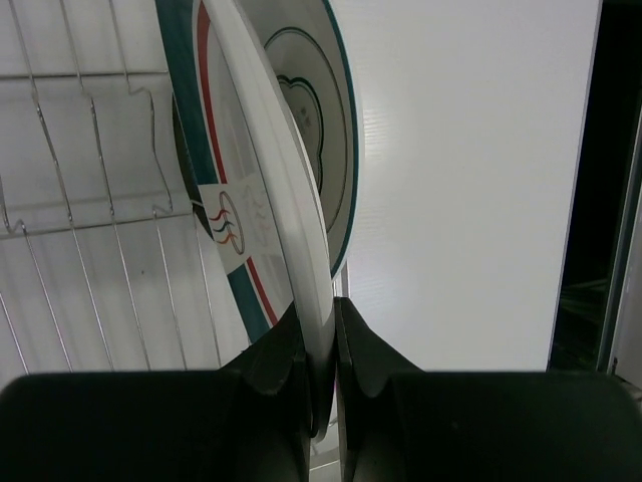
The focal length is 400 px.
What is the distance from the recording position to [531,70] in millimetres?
418

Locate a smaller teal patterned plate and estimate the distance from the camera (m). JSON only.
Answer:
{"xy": [323, 131], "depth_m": 0.219}

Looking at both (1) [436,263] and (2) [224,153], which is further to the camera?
(1) [436,263]

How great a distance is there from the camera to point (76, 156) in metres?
0.310

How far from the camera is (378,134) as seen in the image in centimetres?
38.4

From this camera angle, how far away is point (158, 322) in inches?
14.42

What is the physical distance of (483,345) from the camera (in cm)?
50.2

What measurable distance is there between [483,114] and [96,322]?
428 mm

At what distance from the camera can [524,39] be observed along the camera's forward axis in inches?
15.98

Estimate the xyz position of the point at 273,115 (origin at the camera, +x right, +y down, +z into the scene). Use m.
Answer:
(-0.013, -0.030, 0.090)

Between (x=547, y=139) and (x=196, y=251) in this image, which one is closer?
(x=196, y=251)

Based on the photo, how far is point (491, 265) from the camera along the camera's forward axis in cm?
47.1

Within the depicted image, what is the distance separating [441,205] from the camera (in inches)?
16.81

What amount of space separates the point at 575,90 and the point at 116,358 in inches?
21.97

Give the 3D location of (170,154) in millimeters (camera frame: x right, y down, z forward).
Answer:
(-133, -77, 331)

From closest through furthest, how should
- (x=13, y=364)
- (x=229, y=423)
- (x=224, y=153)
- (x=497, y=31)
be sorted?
1. (x=229, y=423)
2. (x=224, y=153)
3. (x=13, y=364)
4. (x=497, y=31)

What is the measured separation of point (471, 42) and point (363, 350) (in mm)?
398

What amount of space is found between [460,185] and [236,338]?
0.940 feet
